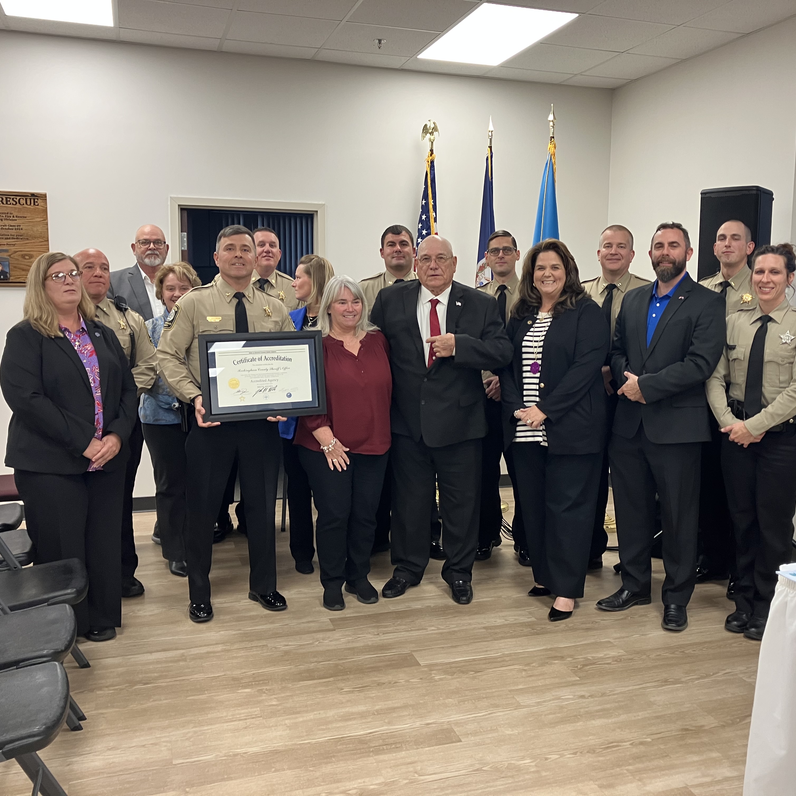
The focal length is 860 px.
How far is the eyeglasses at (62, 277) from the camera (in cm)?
355.6
